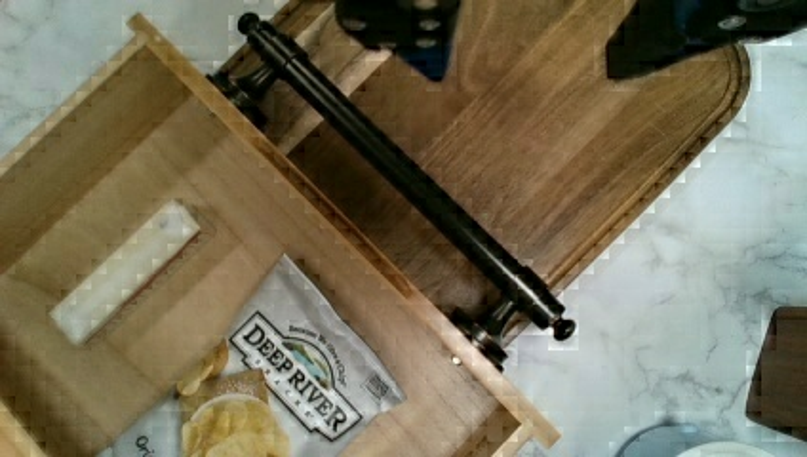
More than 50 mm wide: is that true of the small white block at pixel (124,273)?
nope

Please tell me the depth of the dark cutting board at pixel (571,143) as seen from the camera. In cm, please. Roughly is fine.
I'd say 45 cm.

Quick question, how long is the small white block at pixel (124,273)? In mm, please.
I'd put the small white block at pixel (124,273) at 113 mm.

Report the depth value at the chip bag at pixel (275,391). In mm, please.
Looks like 386 mm.

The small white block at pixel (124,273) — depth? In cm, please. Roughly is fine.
The depth is 40 cm.

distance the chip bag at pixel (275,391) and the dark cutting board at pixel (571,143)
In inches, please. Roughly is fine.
Estimated: 11 in.

